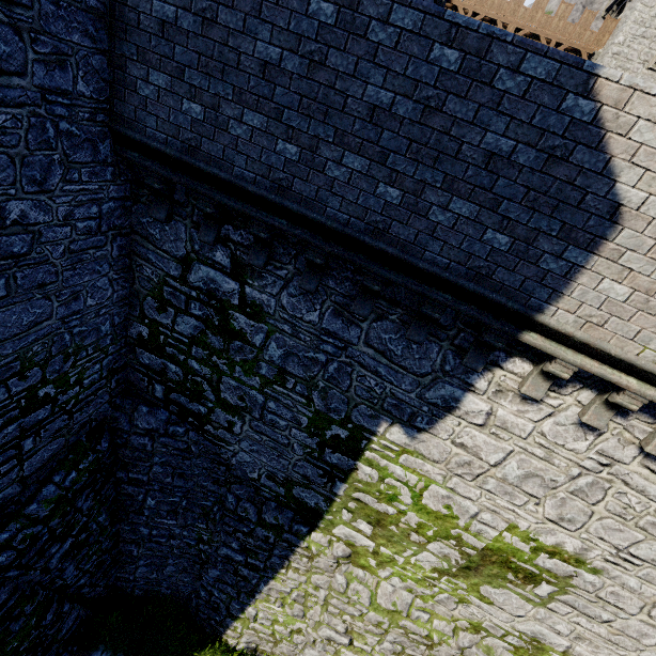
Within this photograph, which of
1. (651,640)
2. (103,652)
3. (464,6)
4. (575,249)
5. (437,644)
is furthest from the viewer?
(464,6)

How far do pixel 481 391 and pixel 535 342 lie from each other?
141 centimetres

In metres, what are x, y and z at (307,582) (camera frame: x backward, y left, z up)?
(-9.47, 0.57, -7.06)

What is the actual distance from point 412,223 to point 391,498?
19.7 feet

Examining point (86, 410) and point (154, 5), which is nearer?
point (154, 5)

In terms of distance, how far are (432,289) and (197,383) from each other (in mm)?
5758

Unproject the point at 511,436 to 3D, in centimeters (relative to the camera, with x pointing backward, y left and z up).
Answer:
(-602, -324, -192)

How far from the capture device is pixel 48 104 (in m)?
4.45

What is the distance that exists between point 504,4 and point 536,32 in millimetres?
3816

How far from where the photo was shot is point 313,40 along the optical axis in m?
4.04

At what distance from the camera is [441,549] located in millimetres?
7806

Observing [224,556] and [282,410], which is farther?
[224,556]

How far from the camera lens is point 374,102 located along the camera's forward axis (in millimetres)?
4114

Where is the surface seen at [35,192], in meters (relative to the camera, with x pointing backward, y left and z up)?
(-4.79, 4.06, 1.88)

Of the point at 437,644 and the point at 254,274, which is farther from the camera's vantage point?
the point at 437,644

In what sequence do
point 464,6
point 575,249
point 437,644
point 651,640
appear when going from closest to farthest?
point 575,249
point 651,640
point 437,644
point 464,6

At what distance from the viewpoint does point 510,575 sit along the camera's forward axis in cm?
748

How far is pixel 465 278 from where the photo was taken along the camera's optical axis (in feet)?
15.2

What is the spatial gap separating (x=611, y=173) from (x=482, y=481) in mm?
5507

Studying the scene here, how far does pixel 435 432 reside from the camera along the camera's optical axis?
648 centimetres

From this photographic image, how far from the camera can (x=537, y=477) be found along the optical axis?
6.20 metres

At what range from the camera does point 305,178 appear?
4.75 metres

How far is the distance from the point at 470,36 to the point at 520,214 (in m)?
1.96
